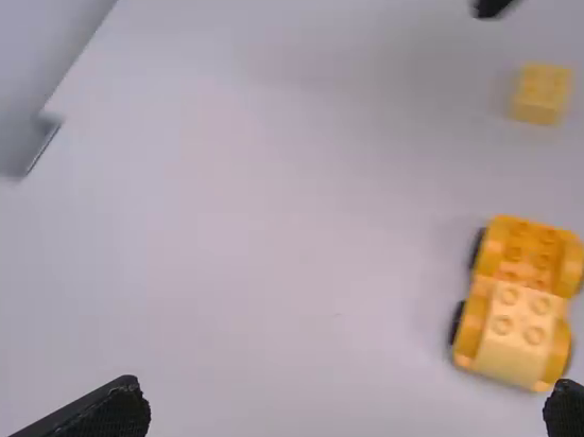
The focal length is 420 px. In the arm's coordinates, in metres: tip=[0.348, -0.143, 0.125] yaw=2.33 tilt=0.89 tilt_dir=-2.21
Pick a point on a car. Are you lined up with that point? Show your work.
Car: pixel (509, 334)
Where the gripper would land if lowered straight down: (400, 419)
Error right in the image ≈ 0.059 m
Error up in the image ≈ 0.038 m
Image right, in the arm's axes = (cos(yaw), sin(yaw)) = (cos(2.33), sin(2.33)) = (-0.688, 0.725)
Image up, in the arm's axes = (-sin(yaw), cos(yaw)) = (-0.725, -0.688)
Move = error right * image right + error up * image up = 0.059 * (-0.688, 0.725) + 0.038 * (-0.725, -0.688) = (-0.068, 0.017) m
Target = tip + move = (0.348, -0.143) + (-0.068, 0.017) = (0.280, -0.126) m
Distance to move = sqrt((-0.068)^2 + 0.017^2) = 0.070 m
Lined up (within 0.02 m)? 0.070 >= 0.02, so no
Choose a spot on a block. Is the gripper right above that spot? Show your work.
Block: pixel (544, 85)
Where the gripper would land if lowered straight down: (400, 419)
Error right in the image ≈ 0.111 m
Error up in the image ≈ 0.209 m
Image right, in the arm's axes = (cos(yaw), sin(yaw)) = (cos(2.33), sin(2.33)) = (-0.688, 0.725)
Image up, in the arm's axes = (-sin(yaw), cos(yaw)) = (-0.725, -0.688)
Move = error right * image right + error up * image up = 0.111 * (-0.688, 0.725) + 0.209 * (-0.725, -0.688) = (-0.228, -0.063) m
Target = tip + move = (0.348, -0.143) + (-0.228, -0.063) = (0.120, -0.206) m
Distance to move = sqrt((-0.228)^2 + (-0.063)^2) = 0.237 m
Lined up (within 0.02 m)? 0.237 >= 0.02, so no
